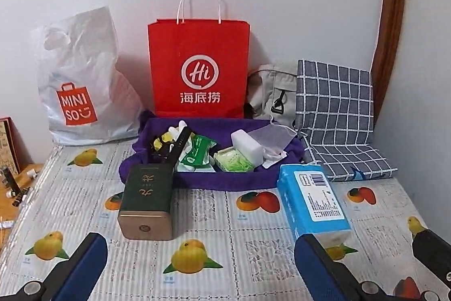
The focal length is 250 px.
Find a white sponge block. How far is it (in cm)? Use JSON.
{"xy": [244, 143], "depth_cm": 50.4}
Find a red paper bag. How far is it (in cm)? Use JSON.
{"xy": [199, 59], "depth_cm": 52.2}
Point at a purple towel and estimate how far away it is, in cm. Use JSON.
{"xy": [219, 130], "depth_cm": 61.1}
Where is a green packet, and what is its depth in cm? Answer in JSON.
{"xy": [197, 157], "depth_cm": 49.2}
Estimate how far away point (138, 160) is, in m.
0.475
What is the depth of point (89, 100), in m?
0.475
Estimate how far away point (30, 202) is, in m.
0.429
